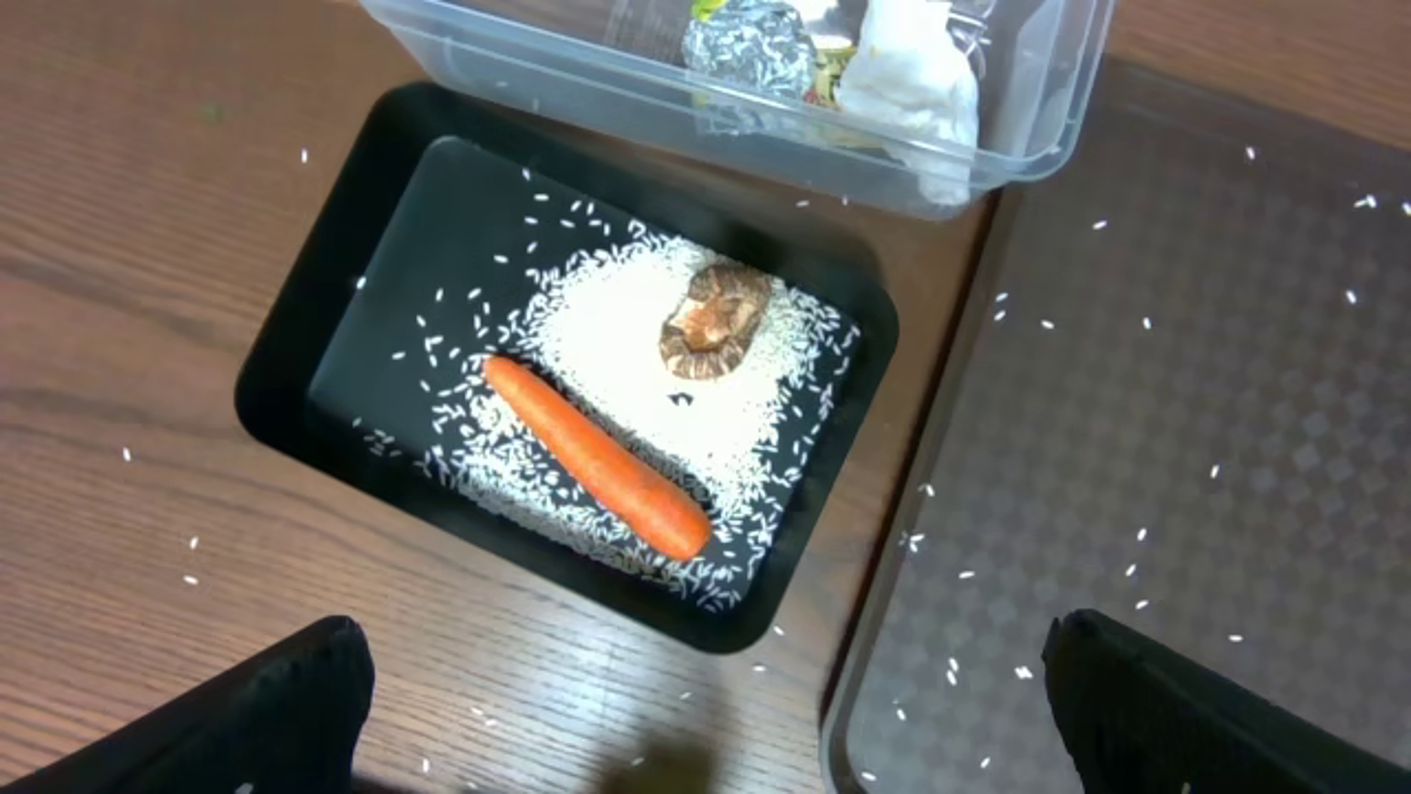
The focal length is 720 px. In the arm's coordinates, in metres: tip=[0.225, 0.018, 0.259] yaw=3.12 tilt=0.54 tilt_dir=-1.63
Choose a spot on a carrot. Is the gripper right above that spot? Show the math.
Carrot: pixel (633, 492)
Where the gripper would land: (699, 510)
Error right in the picture ~ -0.031 m
Error up in the picture ~ 0.008 m
Picture right, in the arm's axes = (cos(yaw), sin(yaw)) = (cos(3.12), sin(3.12)) = (-1.000, 0.022)
Picture up, in the arm's axes = (-sin(yaw), cos(yaw)) = (-0.022, -1.000)
Move = error right * picture right + error up * picture up = -0.031 * (-1.000, 0.022) + 0.008 * (-0.022, -1.000) = (0.031, -0.009) m
New position = tip + move = (0.225, 0.018) + (0.031, -0.009) = (0.256, 0.009) m
Distance to move = sqrt(0.031**2 + (-0.009)**2) = 0.032 m
Lined up (within 0.02 m)? 0.032 >= 0.02, so no
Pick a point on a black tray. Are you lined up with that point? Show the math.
Black tray: pixel (424, 113)
Where the gripper would land: (699, 510)
Error right in the picture ~ -0.142 m
Error up in the picture ~ 0.199 m
Picture right, in the arm's axes = (cos(yaw), sin(yaw)) = (cos(3.12), sin(3.12)) = (-1.000, 0.022)
Picture up, in the arm's axes = (-sin(yaw), cos(yaw)) = (-0.022, -1.000)
Move = error right * picture right + error up * picture up = -0.142 * (-1.000, 0.022) + 0.199 * (-0.022, -1.000) = (0.138, -0.202) m
New position = tip + move = (0.225, 0.018) + (0.138, -0.202) = (0.363, -0.184) m
Distance to move = sqrt(0.138**2 + (-0.202)**2) = 0.245 m
Lined up (within 0.02 m)? 0.245 >= 0.02, so no
